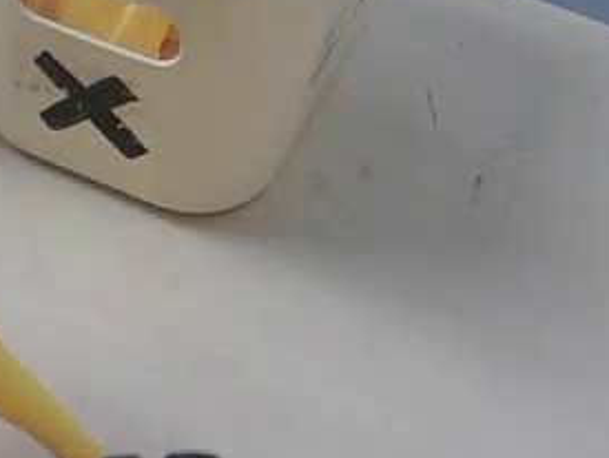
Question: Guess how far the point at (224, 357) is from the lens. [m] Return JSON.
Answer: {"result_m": 0.467}

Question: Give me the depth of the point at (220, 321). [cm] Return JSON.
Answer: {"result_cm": 48.0}

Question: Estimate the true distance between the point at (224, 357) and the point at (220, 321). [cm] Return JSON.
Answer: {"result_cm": 1.9}

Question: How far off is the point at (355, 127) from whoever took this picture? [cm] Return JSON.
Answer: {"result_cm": 59.1}

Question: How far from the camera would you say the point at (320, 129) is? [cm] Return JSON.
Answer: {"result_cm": 58.4}

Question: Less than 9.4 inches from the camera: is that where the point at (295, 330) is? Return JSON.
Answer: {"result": false}

